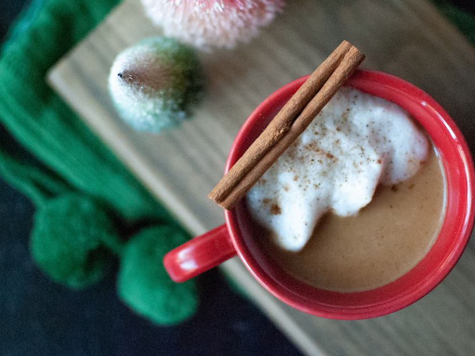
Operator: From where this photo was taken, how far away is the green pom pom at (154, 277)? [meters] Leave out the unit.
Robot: 0.33
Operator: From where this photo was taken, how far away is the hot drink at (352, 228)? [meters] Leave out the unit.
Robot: 0.24
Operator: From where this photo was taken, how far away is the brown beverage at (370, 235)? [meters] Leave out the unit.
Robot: 0.24
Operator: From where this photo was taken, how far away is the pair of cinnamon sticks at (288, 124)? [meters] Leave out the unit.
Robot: 0.23
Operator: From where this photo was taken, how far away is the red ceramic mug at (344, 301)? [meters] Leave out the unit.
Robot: 0.23
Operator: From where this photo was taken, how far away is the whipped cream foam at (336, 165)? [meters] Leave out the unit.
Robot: 0.24
